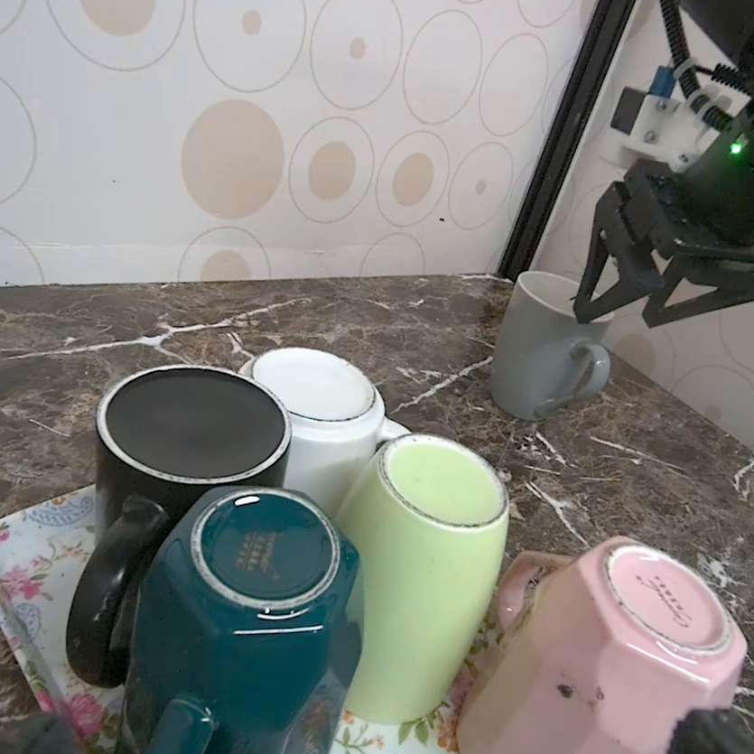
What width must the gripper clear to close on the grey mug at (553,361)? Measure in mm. ~91 millimetres
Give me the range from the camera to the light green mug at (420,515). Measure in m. ~0.232 metres
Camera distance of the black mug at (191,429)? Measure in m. ~0.251 metres
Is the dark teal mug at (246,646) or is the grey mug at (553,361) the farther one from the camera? the grey mug
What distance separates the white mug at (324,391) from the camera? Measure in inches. ~12.8 inches
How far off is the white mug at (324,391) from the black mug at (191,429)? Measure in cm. ~9.0 centimetres
